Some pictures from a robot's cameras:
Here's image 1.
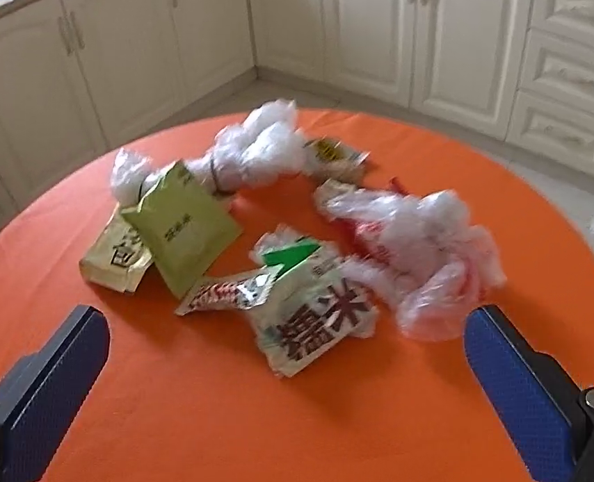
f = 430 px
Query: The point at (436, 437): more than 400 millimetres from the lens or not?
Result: No.
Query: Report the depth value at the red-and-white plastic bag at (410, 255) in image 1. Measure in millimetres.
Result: ~285 millimetres.
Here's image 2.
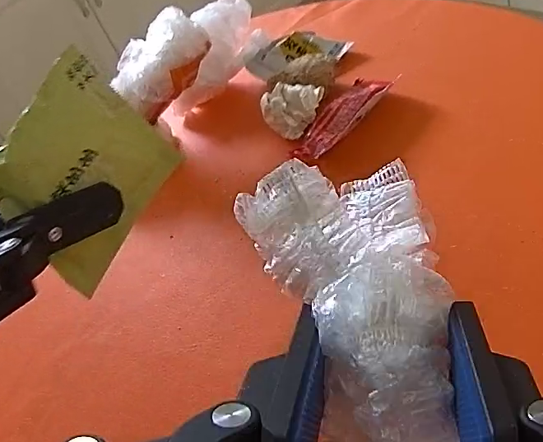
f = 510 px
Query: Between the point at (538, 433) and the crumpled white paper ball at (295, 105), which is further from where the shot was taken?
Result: The crumpled white paper ball at (295, 105).
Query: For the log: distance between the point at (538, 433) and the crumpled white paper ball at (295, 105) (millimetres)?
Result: ~244 millimetres.
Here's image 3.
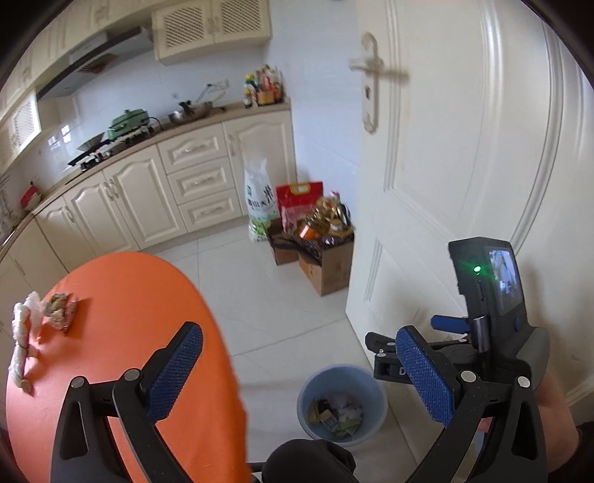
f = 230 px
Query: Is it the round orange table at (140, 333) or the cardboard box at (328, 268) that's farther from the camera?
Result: The cardboard box.
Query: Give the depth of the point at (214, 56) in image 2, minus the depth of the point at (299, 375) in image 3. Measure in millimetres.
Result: -539 millimetres.
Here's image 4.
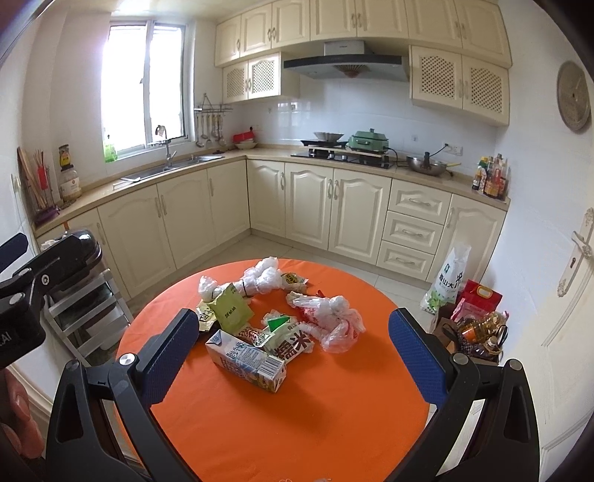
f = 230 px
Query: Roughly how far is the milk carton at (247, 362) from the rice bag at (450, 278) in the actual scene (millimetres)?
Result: ~1260 millimetres.
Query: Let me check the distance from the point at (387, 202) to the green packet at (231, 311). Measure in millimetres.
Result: ~1324 millimetres.
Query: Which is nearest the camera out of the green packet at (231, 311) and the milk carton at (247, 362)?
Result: The milk carton.
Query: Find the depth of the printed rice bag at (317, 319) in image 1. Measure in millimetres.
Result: ~275 millimetres.
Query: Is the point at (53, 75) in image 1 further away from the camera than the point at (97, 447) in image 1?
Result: Yes.
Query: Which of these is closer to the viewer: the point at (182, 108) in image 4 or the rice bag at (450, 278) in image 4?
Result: The rice bag at (450, 278) in image 4.
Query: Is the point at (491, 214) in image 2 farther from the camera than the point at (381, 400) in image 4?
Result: No.
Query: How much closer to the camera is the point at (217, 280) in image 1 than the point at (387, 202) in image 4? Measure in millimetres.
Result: 1102 millimetres.
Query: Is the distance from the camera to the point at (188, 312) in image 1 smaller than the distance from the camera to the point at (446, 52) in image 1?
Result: Yes.
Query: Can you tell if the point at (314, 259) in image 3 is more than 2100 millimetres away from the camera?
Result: No.
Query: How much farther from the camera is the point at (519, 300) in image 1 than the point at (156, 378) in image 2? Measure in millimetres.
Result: 60 millimetres.
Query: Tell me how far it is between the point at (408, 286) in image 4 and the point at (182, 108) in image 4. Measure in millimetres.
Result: ~2597 millimetres.
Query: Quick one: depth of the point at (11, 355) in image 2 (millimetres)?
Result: ~276 millimetres.
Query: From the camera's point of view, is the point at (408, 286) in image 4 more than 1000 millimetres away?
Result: Yes.
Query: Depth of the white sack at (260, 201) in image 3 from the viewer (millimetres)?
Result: ~1265 millimetres.
